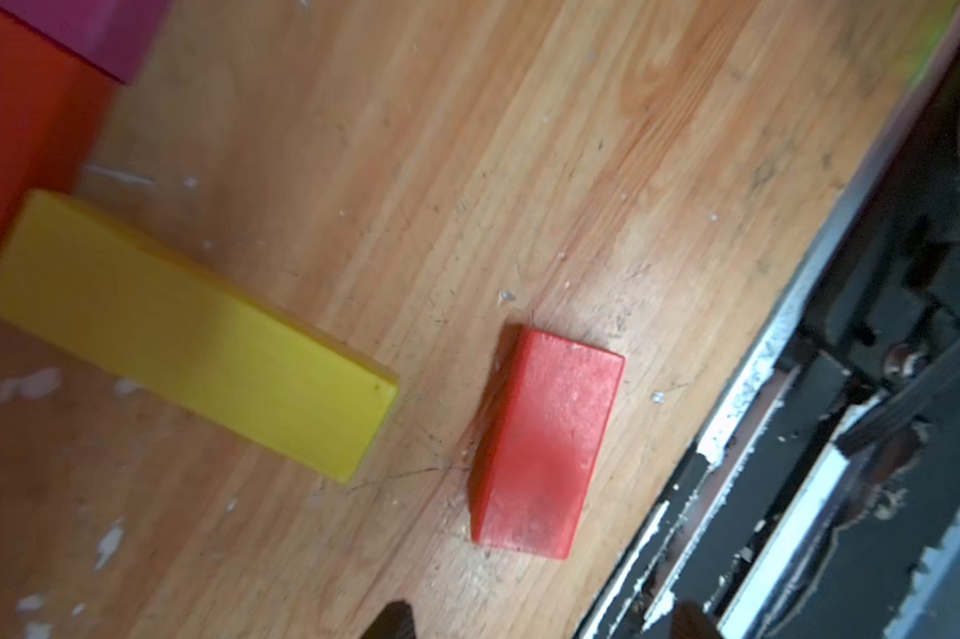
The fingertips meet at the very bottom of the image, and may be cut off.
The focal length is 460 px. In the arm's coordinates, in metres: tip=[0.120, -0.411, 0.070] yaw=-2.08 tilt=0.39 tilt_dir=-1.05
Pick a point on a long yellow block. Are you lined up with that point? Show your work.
Long yellow block: pixel (86, 283)
Where the gripper would land: (512, 532)
Gap right in the picture: about -0.097 m
Gap up in the picture: about 0.066 m
Picture right, in the arm's axes = (cos(yaw), sin(yaw)) = (cos(-2.08), sin(-2.08)) = (-0.487, -0.873)
Picture up, in the arm's axes = (-sin(yaw), cos(yaw)) = (0.873, -0.487)
Move = gap right * picture right + gap up * picture up = -0.097 * (-0.487, -0.873) + 0.066 * (0.873, -0.487) = (0.105, 0.053) m
Goal = tip + move = (0.120, -0.411) + (0.105, 0.053) = (0.225, -0.358) m
Distance to move = sqrt(0.105^2 + 0.053^2) = 0.118 m
Lined up (within 0.02 m)? 0.118 >= 0.02, so no
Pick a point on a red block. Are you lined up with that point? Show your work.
Red block: pixel (547, 432)
Where the gripper would land: (512, 532)
Gap right in the picture: about 0.011 m
Gap up in the picture: about 0.027 m
Picture right, in the arm's axes = (cos(yaw), sin(yaw)) = (cos(-2.08), sin(-2.08)) = (-0.487, -0.873)
Picture up, in the arm's axes = (-sin(yaw), cos(yaw)) = (0.873, -0.487)
Move = gap right * picture right + gap up * picture up = 0.011 * (-0.487, -0.873) + 0.027 * (0.873, -0.487) = (0.018, -0.023) m
Goal = tip + move = (0.120, -0.411) + (0.018, -0.023) = (0.138, -0.434) m
Distance to move = sqrt(0.018^2 + (-0.023)^2) = 0.029 m
Lined up (within 0.02 m)? 0.029 >= 0.02, so no
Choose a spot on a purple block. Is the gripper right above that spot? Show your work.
Purple block: pixel (95, 6)
Where the gripper would land: (512, 532)
Gap right in the picture: about -0.088 m
Gap up in the picture: about 0.120 m
Picture right, in the arm's axes = (cos(yaw), sin(yaw)) = (cos(-2.08), sin(-2.08)) = (-0.487, -0.873)
Picture up, in the arm's axes = (-sin(yaw), cos(yaw)) = (0.873, -0.487)
Move = gap right * picture right + gap up * picture up = -0.088 * (-0.487, -0.873) + 0.120 * (0.873, -0.487) = (0.148, 0.018) m
Goal = tip + move = (0.120, -0.411) + (0.148, 0.018) = (0.268, -0.393) m
Distance to move = sqrt(0.148^2 + 0.018^2) = 0.149 m
Lined up (within 0.02 m)? 0.149 >= 0.02, so no
